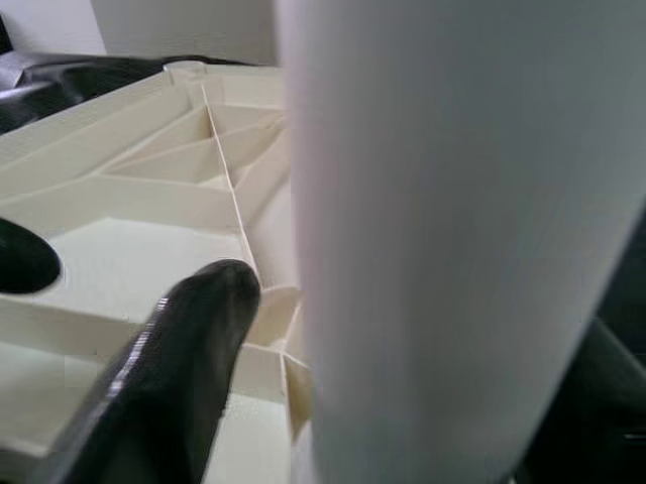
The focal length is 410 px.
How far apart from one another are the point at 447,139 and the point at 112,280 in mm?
181

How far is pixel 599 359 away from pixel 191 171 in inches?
11.16

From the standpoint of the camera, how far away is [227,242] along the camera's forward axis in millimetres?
227

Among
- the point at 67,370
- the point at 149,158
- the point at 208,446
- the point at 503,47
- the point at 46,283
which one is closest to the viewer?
the point at 503,47

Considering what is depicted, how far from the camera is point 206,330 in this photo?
2.68 inches

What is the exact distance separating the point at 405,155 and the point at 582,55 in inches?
0.89

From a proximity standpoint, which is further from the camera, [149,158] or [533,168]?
[149,158]

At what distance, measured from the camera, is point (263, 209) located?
0.253m

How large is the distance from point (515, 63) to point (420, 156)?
0.015 metres

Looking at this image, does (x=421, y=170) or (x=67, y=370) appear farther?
(x=67, y=370)

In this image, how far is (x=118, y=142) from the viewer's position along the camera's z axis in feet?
1.112

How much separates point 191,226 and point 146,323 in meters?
0.185

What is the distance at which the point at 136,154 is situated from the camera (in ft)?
1.016

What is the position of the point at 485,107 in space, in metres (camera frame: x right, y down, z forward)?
(0.019, -0.016, 0.048)

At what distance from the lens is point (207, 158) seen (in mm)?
308

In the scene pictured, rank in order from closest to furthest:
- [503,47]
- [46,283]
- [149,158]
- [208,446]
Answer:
1. [503,47]
2. [208,446]
3. [46,283]
4. [149,158]

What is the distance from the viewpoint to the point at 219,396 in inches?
2.72

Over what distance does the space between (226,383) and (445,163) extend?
0.173 ft

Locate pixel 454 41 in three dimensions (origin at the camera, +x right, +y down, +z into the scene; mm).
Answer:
(15, -22, 46)

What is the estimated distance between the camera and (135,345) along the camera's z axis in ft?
0.204

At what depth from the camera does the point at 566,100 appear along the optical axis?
0.048 metres

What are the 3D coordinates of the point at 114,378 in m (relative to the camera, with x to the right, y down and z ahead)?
(-0.030, 0.020, 0.058)

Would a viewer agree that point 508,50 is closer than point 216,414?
Yes
